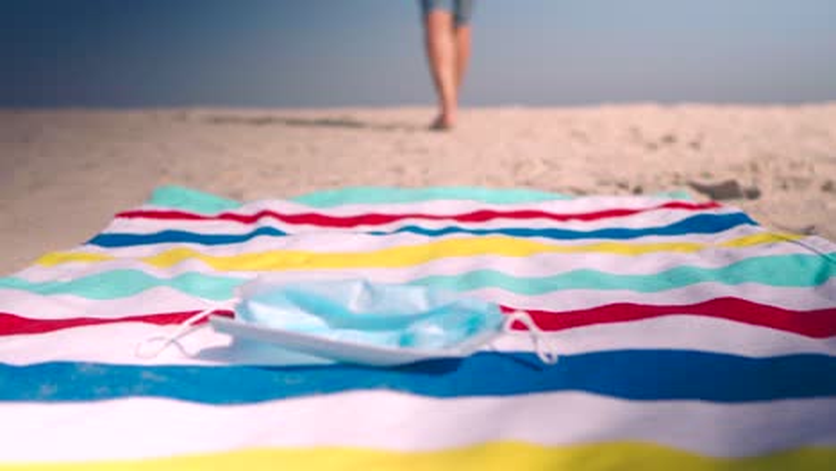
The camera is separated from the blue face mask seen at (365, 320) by six hundred one millimetres.
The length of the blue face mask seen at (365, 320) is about one hundred ninety-five millimetres.
